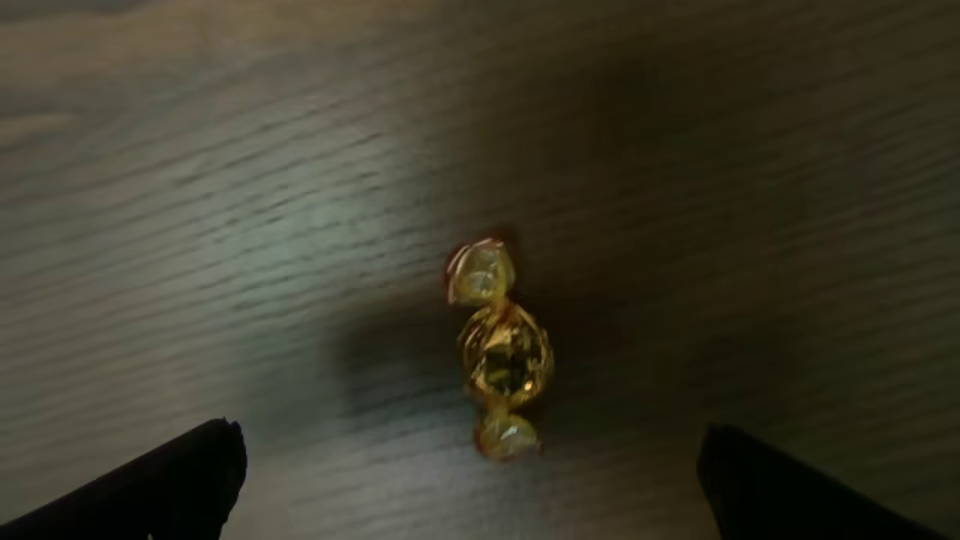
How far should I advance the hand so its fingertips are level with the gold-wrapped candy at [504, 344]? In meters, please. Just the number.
0.019
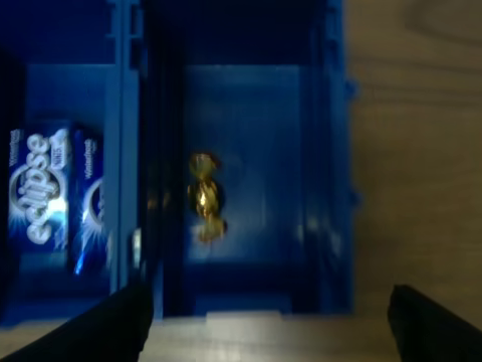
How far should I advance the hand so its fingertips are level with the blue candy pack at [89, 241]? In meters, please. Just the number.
0.071
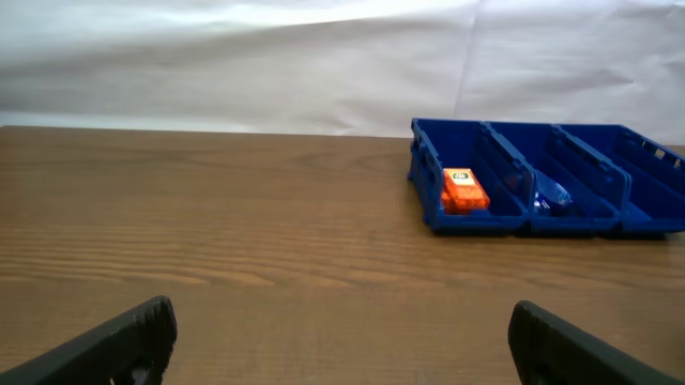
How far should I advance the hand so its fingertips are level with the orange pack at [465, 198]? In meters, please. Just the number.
0.272
